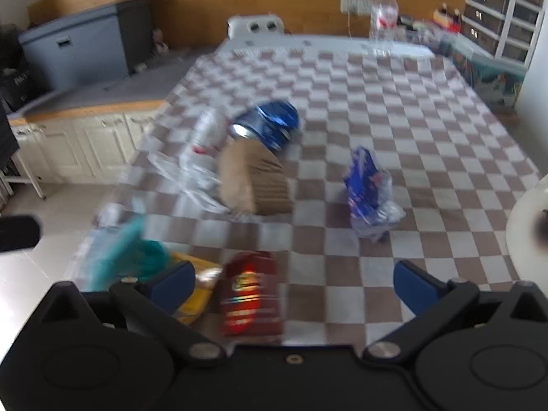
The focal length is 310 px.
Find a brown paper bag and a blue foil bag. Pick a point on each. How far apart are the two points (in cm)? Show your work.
Brown paper bag: pixel (255, 178), depth ≈ 32.3 cm
Blue foil bag: pixel (268, 124), depth ≈ 41.9 cm
Offset in the image plane ≈ 7.8 cm
Depth offset = 41.9 - 32.3 = 9.6 cm
Straight-line distance = √(offset in the image plane² + depth offset²) = √(7.8² + 9.6²) = 12.4 cm
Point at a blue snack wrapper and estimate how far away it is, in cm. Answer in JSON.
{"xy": [364, 186], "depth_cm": 30.6}
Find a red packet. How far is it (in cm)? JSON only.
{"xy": [251, 293], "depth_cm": 25.1}
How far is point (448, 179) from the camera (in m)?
0.410
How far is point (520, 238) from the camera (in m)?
0.289
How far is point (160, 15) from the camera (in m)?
1.320
